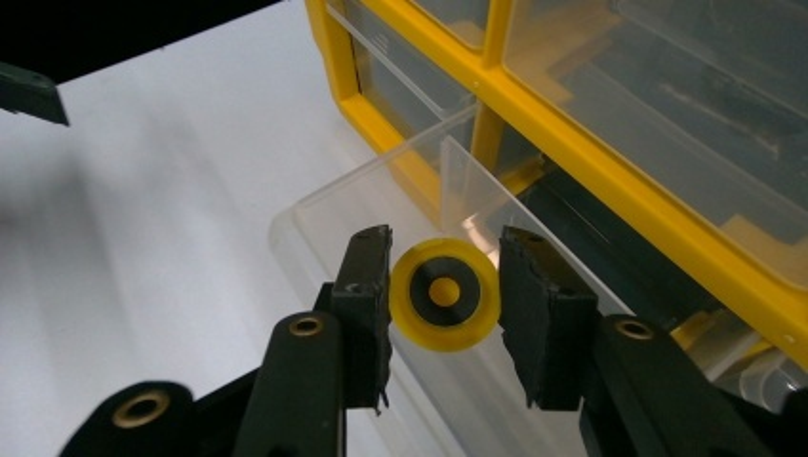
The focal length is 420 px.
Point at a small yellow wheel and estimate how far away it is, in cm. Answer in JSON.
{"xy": [444, 280], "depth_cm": 8.7}
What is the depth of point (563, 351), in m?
0.070
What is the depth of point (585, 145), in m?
0.135
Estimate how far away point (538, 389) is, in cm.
7.3
